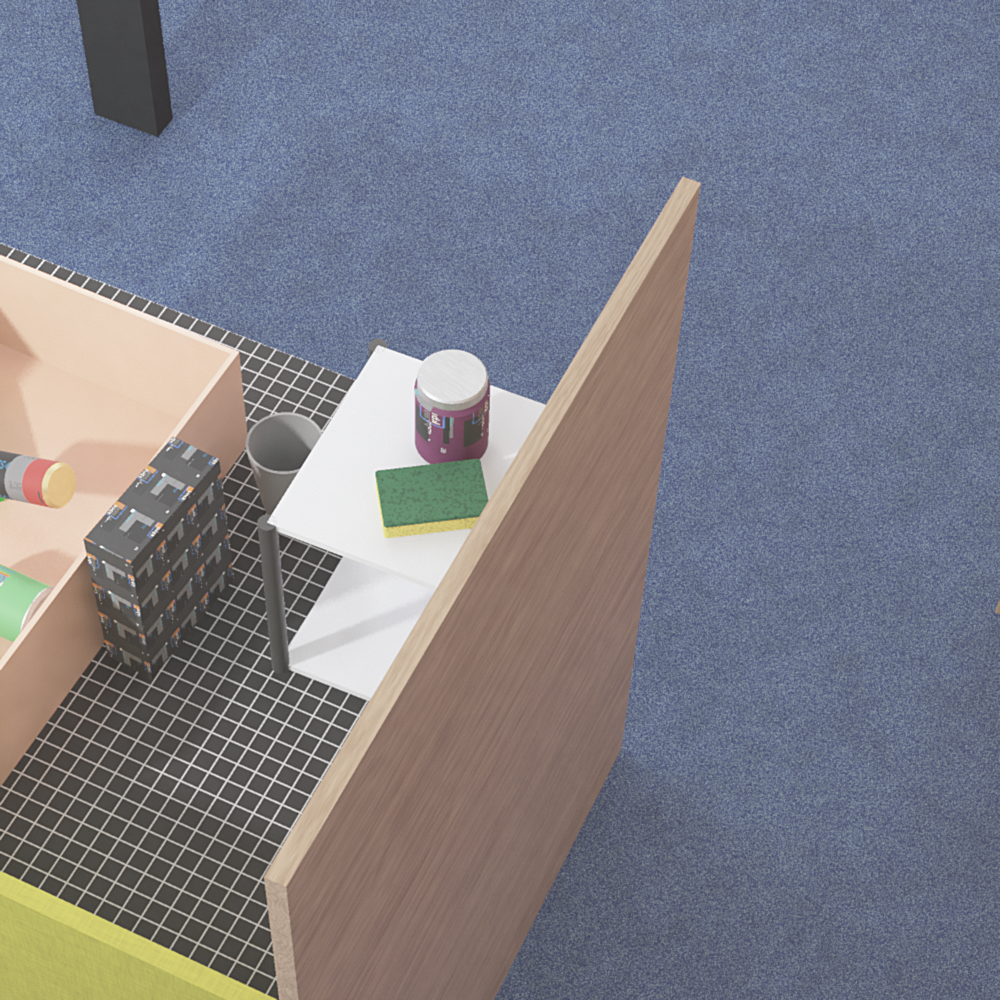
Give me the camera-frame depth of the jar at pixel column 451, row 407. The range from the camera to the jar at pixel column 451, row 407 is 223 cm.
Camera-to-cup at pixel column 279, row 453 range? The estimated depth of the cup at pixel column 279, row 453 from the camera is 260 cm.
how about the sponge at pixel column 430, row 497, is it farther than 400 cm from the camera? No
